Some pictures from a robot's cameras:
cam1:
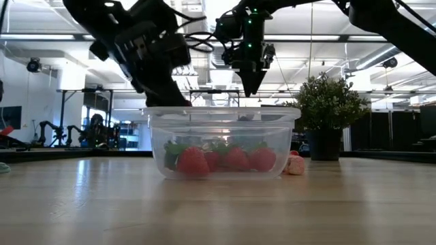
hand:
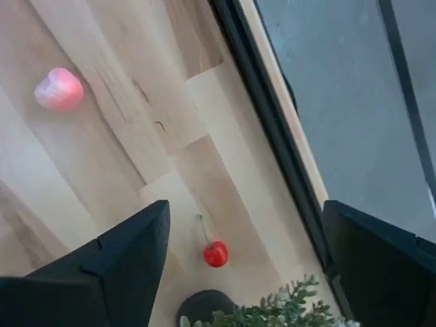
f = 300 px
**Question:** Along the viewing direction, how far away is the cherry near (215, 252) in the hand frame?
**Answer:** ~11.6 inches

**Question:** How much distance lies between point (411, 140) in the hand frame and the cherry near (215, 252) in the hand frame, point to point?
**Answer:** ~66.7 inches

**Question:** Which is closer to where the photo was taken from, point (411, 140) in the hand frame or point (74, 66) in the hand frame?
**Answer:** point (74, 66) in the hand frame

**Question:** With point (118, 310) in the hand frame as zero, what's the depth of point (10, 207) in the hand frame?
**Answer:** ~7.2 inches

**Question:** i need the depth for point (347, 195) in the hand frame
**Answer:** ~58.8 inches

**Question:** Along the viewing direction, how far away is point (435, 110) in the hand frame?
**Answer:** ~63.6 inches

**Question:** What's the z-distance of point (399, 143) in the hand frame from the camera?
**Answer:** ~61.3 inches

